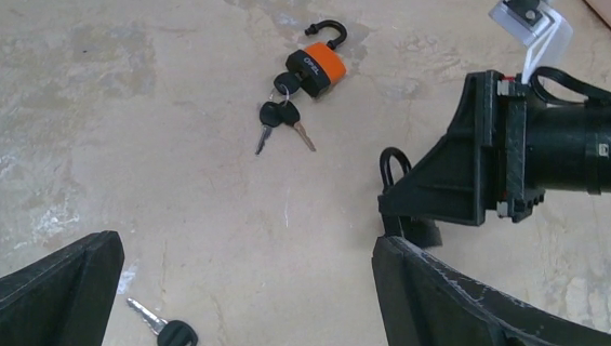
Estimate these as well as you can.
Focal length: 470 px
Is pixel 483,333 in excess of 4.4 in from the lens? No
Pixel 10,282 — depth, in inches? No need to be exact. 4 in
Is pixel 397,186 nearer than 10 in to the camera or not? No
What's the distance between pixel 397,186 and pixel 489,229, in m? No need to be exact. 0.14 m
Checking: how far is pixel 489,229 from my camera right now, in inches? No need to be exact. 18 in
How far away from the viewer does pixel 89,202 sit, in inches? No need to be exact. 14 in
